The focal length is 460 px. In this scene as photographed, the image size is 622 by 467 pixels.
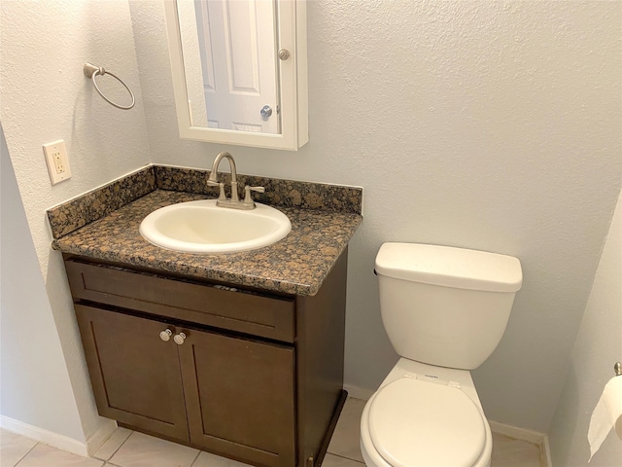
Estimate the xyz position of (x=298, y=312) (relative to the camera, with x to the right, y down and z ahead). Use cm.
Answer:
(-3, 21, 122)

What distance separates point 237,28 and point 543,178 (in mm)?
1003

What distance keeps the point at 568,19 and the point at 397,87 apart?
448 millimetres

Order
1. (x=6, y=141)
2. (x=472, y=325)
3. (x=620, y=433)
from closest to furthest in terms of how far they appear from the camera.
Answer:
(x=620, y=433) < (x=6, y=141) < (x=472, y=325)

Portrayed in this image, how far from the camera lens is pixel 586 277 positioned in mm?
1406

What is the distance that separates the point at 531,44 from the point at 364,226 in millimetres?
709

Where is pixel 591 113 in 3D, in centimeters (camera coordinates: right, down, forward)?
(74, -32, 122)

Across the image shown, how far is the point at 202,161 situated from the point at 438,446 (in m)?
1.19

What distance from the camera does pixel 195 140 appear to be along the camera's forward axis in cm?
159

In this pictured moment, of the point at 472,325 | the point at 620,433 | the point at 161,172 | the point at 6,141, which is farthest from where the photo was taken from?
the point at 161,172

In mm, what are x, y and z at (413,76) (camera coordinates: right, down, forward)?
(294, -451, 1328)

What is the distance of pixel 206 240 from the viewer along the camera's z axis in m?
1.61

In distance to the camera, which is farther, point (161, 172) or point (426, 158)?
point (161, 172)

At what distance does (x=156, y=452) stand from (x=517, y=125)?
1637mm

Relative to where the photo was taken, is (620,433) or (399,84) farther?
(399,84)

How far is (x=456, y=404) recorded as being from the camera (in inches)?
52.9

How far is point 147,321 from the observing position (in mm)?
1402

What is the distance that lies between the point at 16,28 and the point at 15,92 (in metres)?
0.16

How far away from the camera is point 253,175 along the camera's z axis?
1.62 meters

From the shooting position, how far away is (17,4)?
45.8 inches

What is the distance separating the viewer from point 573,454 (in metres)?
1.37

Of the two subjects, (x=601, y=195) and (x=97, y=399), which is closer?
(x=601, y=195)

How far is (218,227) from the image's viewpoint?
1.60m
